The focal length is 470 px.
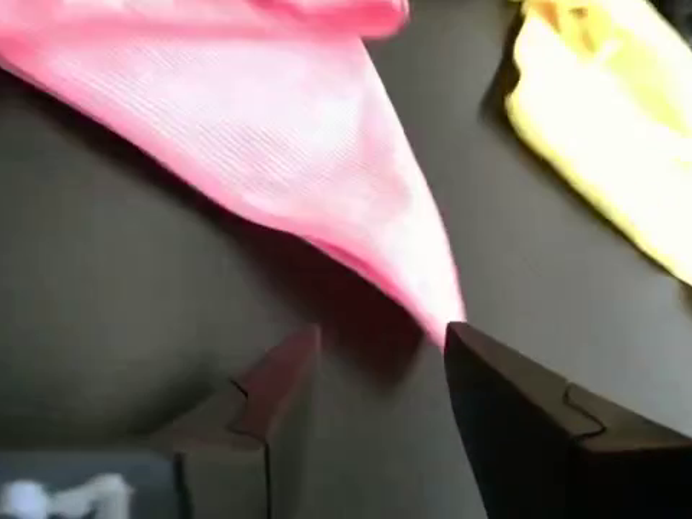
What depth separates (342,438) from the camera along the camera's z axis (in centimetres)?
14.5

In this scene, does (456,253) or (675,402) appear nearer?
(456,253)

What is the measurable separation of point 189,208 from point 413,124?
11.4cm

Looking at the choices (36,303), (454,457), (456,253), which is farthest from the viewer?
(456,253)

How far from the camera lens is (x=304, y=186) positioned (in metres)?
0.15

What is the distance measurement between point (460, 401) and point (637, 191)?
285 mm

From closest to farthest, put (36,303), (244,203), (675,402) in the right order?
(36,303) < (244,203) < (675,402)

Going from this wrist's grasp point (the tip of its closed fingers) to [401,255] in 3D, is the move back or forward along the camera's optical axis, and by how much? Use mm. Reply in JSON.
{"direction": "forward", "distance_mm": 45}

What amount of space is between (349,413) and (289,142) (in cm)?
9.1

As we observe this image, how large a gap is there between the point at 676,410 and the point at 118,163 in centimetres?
31.4

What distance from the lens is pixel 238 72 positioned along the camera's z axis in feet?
0.51

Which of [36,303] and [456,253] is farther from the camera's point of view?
[456,253]

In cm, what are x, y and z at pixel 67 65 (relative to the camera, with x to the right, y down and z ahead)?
(-7.4, -5.1, 12.2)

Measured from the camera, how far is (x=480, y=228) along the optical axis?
0.710ft

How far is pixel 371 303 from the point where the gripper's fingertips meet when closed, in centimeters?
5.8

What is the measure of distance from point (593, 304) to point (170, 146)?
22.7 cm

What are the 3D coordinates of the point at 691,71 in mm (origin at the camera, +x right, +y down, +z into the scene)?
(259, -142, 355)

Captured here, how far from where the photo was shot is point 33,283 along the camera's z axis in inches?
4.34

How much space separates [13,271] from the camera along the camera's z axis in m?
0.11

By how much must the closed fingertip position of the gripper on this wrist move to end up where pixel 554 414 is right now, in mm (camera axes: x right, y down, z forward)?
(20, 2, -45)

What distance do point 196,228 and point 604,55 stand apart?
1.071 ft

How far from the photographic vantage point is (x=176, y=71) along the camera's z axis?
143mm

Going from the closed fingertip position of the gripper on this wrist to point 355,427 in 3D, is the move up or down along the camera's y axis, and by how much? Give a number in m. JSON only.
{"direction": "down", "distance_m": 0.034}

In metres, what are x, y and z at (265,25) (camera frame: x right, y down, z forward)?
(-0.029, -0.084, 0.167)

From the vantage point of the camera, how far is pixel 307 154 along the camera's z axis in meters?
0.16

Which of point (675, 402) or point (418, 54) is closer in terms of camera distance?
point (418, 54)

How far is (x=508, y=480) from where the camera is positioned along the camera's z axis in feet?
0.25
